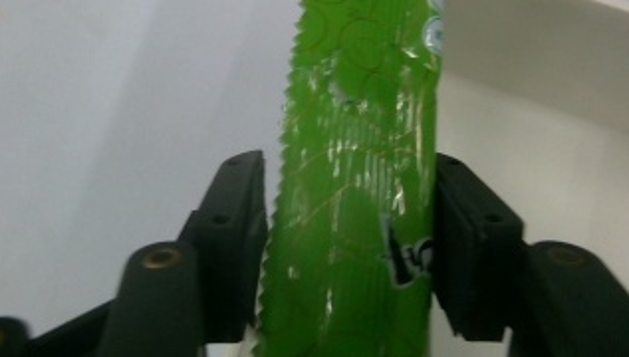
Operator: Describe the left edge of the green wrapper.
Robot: It has a zigzag, saw-toothed edge.
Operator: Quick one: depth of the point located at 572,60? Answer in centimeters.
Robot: 18.0 cm
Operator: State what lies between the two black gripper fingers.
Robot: A shiny green packet is between the two black gripper fingers.
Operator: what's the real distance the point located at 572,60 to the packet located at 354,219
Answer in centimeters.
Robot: 15.1 cm
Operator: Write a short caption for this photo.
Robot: Green packet between gripper fingers
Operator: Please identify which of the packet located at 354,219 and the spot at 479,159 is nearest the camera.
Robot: The packet located at 354,219
